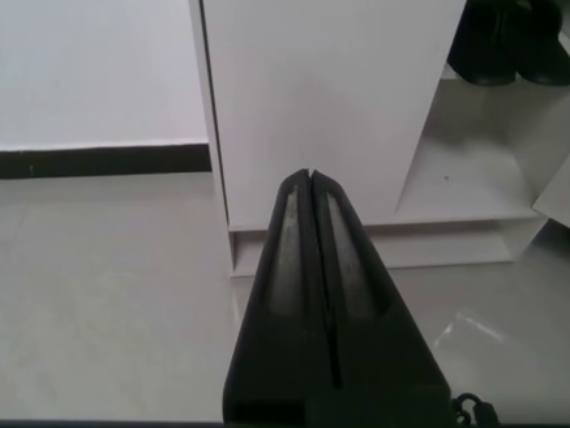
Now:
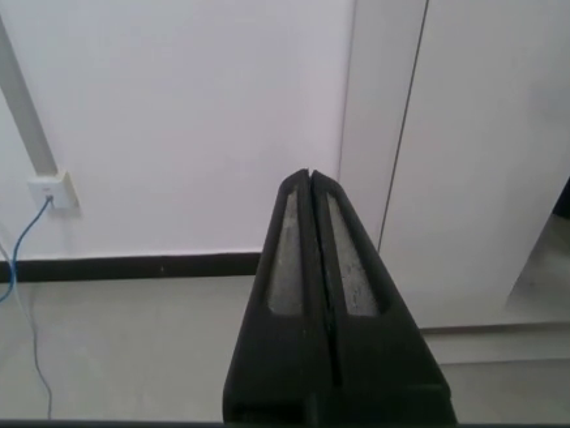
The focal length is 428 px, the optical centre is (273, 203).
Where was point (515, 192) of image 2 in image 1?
[385, 28]
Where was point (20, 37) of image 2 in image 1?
out of view
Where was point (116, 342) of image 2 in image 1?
out of view
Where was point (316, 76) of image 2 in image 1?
out of view
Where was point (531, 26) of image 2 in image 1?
out of view
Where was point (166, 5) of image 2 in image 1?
out of view
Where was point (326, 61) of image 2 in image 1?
out of view
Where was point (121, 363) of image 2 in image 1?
out of view
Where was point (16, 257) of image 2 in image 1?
out of view
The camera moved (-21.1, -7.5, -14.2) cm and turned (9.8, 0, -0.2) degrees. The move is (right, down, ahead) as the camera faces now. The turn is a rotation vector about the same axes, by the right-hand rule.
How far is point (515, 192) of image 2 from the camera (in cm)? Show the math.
In image 1: (385, 28)
Lens distortion: small
Corrected for the turn = (385, 28) rotated by (-9.8, 0, 0.2) degrees = (380, 109)
Shift in x = 380 - 515 = -135 px
Pixels from centre = 380 - 273 = 107 px
Depth = (focal length * move right - pixels from centre * move ahead) / shift = (428 * (-21.1) - 107 * (-14.2)) / (-135) = (-9030.8 - (-1519.4)) / (-135) = -7511.4 / (-135) = 55.6 cm
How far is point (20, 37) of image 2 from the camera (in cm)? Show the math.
In image 1: out of view, so can't triangulate
Estimated depth: about 63.5 cm
